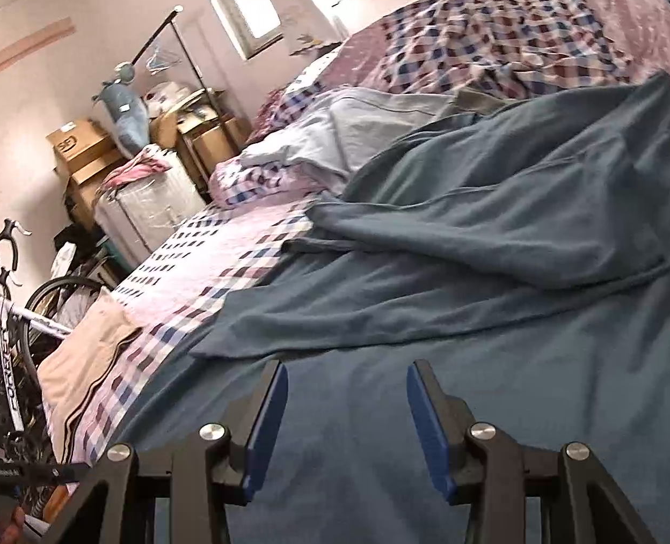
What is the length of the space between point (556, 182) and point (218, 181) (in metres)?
0.828

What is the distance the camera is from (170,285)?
22.59 inches

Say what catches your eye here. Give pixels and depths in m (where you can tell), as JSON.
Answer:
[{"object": "heaped quilt", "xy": [516, 35], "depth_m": 0.503}, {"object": "bicycle", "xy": [6, 340]}]

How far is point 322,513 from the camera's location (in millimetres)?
134

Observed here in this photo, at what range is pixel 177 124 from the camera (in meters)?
1.300

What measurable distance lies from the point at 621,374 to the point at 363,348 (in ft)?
0.559

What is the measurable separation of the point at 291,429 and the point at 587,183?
0.288 m

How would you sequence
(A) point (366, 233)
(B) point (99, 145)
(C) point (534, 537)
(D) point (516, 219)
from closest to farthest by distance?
(C) point (534, 537) → (D) point (516, 219) → (A) point (366, 233) → (B) point (99, 145)

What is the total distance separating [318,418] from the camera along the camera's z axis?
18.2cm

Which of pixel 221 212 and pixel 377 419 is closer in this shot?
pixel 377 419

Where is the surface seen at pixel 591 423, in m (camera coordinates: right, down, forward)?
(0.117, 0.068, 0.104)

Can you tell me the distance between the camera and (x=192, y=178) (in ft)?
4.716

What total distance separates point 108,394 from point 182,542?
0.416 m

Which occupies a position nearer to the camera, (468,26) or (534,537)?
(534,537)

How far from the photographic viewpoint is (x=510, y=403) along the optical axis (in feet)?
0.452

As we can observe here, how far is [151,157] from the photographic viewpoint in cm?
120.9

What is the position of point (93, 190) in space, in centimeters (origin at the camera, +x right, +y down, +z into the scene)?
(-123.2, -42.3, 131.6)

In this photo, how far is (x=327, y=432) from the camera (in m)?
0.170
